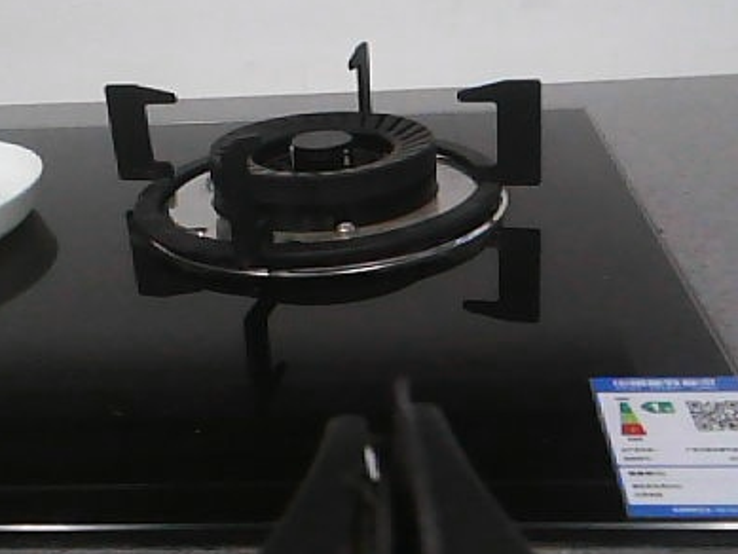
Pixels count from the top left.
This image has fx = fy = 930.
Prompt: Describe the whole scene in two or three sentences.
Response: A glossy black gas cooktop with a round burner and black pan supports is set in a grey speckled counter against a pale wall. Part of a white round dish shows at the left edge, and a blue and white energy label is at the lower right. Dark gripper fingers reach in from the bottom of the picture.

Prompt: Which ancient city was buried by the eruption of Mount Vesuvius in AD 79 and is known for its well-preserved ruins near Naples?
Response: The city was Pompeii.

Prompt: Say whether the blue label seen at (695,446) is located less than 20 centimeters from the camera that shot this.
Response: no

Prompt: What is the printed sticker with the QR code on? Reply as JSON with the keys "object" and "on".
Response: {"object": "printed sticker", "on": "black glossy cooktop"}

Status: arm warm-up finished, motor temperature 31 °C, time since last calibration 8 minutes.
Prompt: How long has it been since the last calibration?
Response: It has been 8 minutes since the last calibration.

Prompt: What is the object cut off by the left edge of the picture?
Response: It is a white, rounded dish, only partly in view.

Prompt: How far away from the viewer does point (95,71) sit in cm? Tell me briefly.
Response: About 72.8 centimeters from the camera.

